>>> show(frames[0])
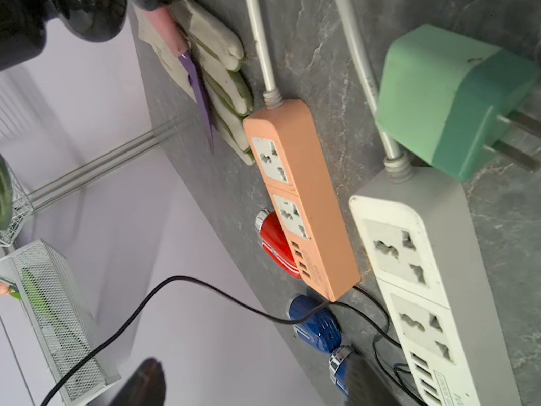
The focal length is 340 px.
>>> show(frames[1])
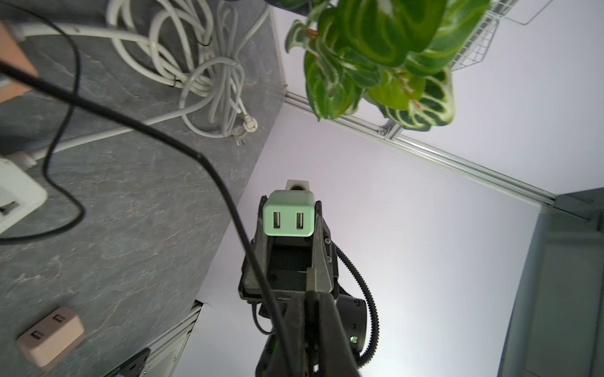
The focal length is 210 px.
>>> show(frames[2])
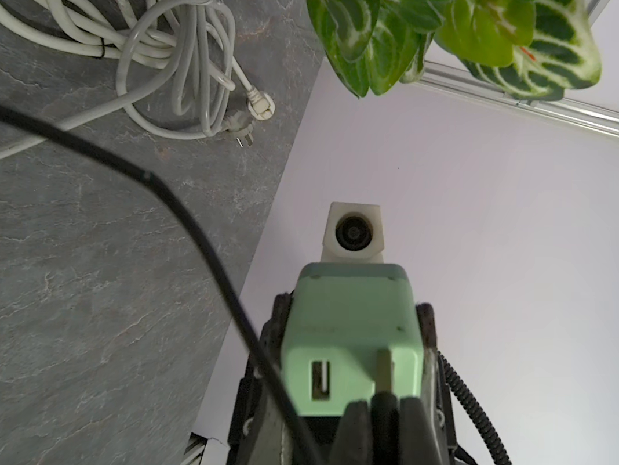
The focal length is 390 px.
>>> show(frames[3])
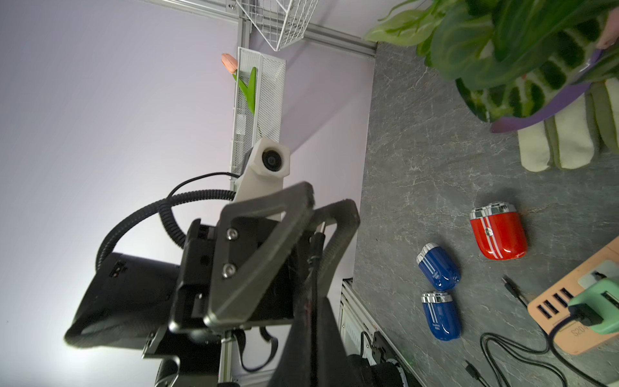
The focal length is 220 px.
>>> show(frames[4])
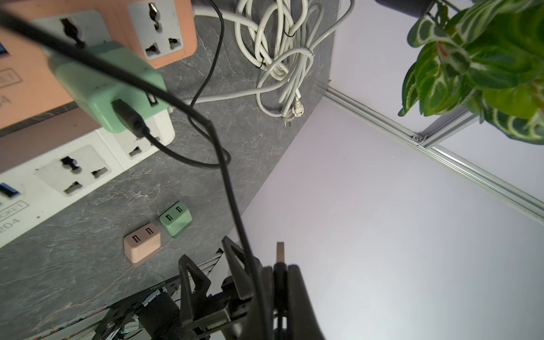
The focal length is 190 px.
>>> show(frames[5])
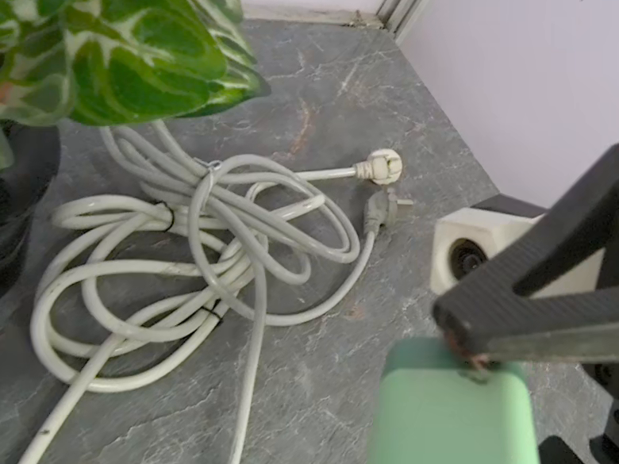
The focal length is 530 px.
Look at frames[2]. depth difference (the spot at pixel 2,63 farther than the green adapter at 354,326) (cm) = 14
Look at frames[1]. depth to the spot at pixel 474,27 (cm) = 11
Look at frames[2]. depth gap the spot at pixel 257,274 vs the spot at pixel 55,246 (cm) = 41
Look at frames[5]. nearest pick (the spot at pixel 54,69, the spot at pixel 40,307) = spot at pixel 54,69
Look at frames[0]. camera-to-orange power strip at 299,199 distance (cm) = 25
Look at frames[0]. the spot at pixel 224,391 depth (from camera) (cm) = 73
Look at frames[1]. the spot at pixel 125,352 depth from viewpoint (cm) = 39
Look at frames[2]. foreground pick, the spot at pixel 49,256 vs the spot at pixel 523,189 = spot at pixel 49,256
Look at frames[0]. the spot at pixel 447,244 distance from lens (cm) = 17
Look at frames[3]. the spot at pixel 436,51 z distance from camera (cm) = 12
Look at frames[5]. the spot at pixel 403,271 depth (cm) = 48
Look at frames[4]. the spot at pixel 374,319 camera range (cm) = 61
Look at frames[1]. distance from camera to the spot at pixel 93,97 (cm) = 20
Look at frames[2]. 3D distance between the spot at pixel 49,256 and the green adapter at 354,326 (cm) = 30
